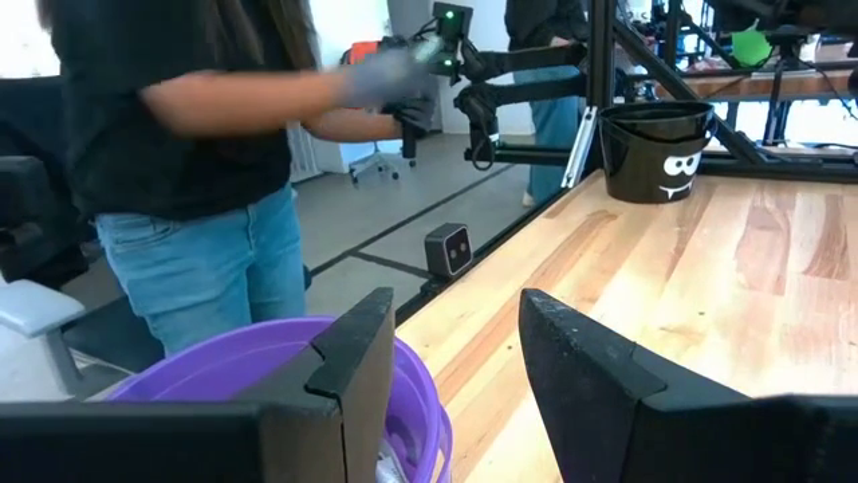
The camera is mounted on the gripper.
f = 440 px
Before approaching the purple basket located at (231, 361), the arm must first move 109 millimetres to the left and 77 millimetres down.
The purple basket lies at roughly 218 millimetres from the camera.
